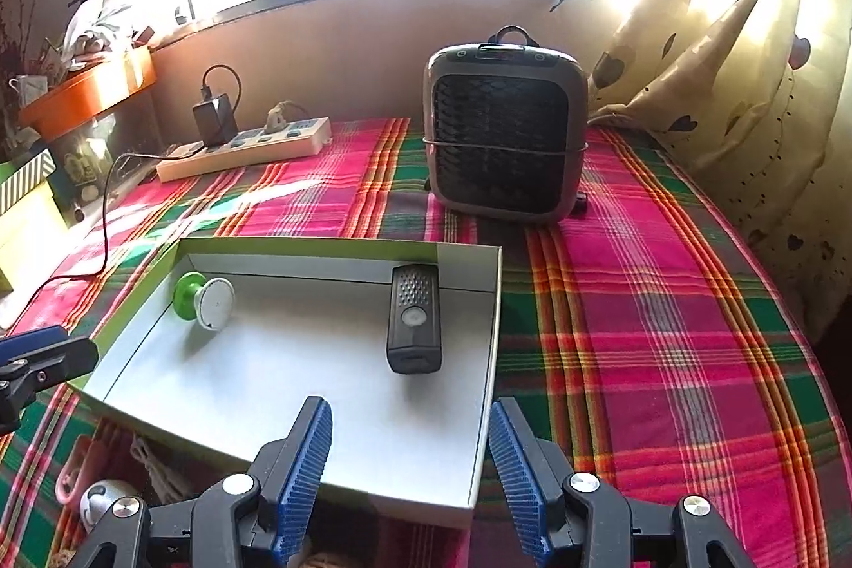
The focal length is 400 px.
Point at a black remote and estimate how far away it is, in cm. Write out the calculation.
Pixel: (415, 324)
Endpoints: (389, 319), (439, 319)
Size in pixels = 439 - 389 = 50 px
True size ≈ 2.6 cm
Distance from the camera = focal length * true size / size in pixels = 400 * 2.6 / 50 = 20.8 cm
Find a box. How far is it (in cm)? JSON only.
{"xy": [307, 330], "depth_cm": 23.5}
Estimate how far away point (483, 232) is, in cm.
29.0
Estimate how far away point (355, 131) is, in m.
0.487
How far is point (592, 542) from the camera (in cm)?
5.8
